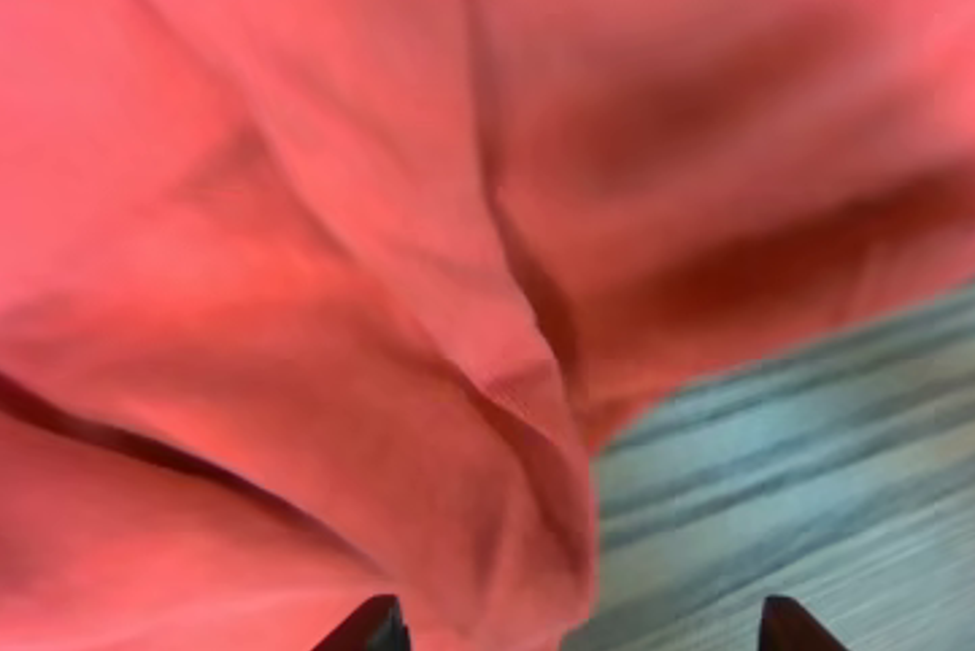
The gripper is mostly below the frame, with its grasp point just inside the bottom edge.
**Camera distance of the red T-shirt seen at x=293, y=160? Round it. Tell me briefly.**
About 5 inches.

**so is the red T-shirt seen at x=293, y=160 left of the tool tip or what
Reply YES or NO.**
YES

